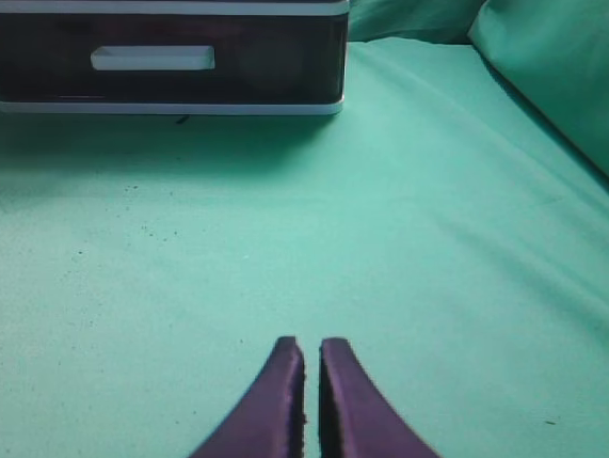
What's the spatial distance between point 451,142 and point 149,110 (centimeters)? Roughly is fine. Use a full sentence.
The direct distance between point 451,142 and point 149,110 works out to 27 cm.
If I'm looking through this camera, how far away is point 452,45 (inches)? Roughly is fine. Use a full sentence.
In this image, the depth of point 452,45 is roughly 24 in.
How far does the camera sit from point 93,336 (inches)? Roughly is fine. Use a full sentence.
The range from the camera to point 93,336 is 11 in.
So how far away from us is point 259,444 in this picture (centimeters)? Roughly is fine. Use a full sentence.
Relative to the camera, point 259,444 sits at a depth of 7 cm.
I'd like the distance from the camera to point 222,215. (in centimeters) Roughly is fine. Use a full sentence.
Point 222,215 is at a depth of 37 cm.
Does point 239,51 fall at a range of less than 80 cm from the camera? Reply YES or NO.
YES
